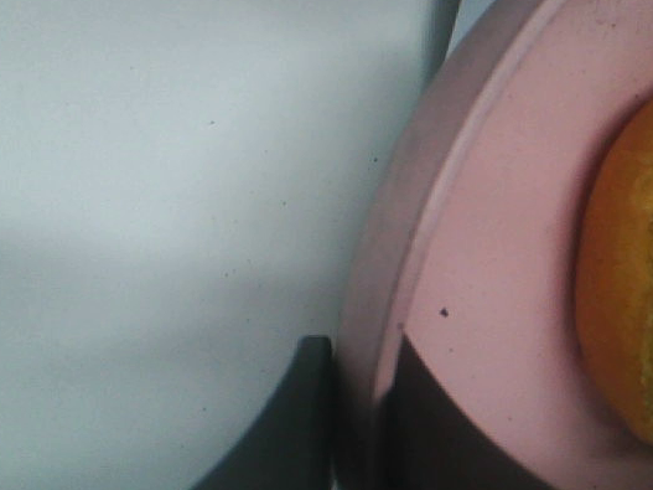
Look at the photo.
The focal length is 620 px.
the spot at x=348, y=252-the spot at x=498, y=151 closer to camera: the spot at x=498, y=151
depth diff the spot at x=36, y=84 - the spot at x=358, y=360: 5.8 centimeters
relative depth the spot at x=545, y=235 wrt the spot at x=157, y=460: -5.5 centimeters
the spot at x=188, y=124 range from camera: 18.2 centimeters
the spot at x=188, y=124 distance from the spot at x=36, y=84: 4.2 centimeters
